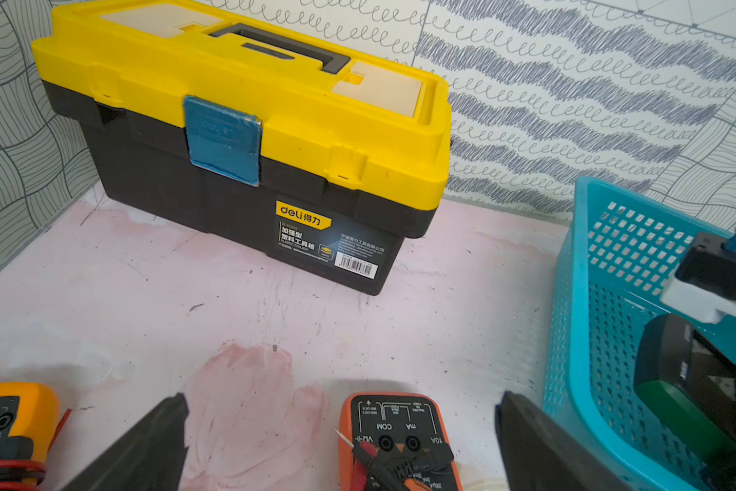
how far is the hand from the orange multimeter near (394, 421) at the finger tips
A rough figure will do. Distance is 16 centimetres.
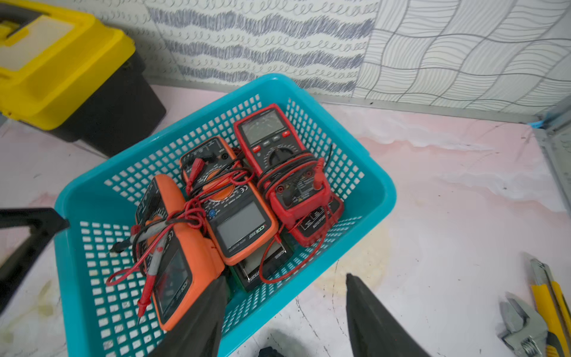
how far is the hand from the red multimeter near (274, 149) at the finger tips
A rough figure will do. Distance is 20 centimetres.
